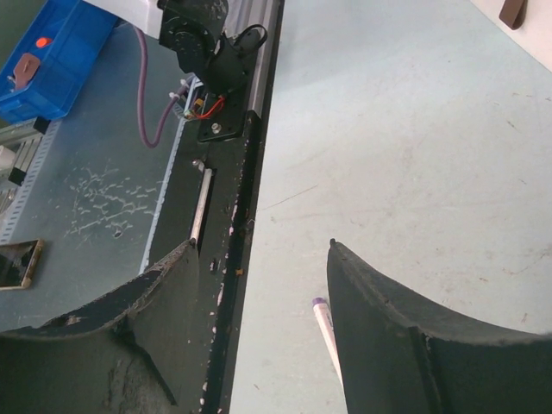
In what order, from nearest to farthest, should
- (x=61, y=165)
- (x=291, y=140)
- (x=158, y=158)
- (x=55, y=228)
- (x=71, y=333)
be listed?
(x=71, y=333)
(x=291, y=140)
(x=158, y=158)
(x=55, y=228)
(x=61, y=165)

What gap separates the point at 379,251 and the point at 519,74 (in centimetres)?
22.0

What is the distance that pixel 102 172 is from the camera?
59.2 centimetres

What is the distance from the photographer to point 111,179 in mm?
573

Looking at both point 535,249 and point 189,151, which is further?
point 189,151

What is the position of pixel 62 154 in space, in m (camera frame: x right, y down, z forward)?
(-0.397, -0.097, 0.678)

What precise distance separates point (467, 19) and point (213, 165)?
34.3 centimetres

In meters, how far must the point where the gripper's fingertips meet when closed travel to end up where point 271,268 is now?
0.244

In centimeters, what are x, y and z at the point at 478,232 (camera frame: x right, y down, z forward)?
(17.1, 2.2, 31.7)

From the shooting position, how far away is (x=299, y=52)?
51.8 cm

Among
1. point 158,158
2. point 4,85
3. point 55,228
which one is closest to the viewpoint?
point 158,158

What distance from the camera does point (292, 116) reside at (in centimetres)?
46.9

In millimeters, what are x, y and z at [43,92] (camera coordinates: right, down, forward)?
(-437, -215, 682)

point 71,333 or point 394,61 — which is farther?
point 394,61

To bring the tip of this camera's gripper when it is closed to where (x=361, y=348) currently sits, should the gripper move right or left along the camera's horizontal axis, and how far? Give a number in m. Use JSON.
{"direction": "right", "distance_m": 0.028}

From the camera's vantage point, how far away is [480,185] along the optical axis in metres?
0.333

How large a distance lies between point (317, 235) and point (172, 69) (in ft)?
1.413

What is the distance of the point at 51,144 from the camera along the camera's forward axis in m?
0.714

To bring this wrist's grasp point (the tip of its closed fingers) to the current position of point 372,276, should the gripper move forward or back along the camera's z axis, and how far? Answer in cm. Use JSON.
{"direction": "back", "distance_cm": 4.5}

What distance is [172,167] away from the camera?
52.1cm

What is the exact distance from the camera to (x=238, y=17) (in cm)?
60.6

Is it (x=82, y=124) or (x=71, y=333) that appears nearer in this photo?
(x=71, y=333)

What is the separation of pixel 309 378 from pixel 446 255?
0.521 feet

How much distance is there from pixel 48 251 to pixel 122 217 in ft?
0.497

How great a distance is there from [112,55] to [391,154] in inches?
25.64

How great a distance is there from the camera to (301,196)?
0.412 meters

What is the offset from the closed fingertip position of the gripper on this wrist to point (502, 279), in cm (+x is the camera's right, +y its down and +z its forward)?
(18.3, 4.0, 14.5)
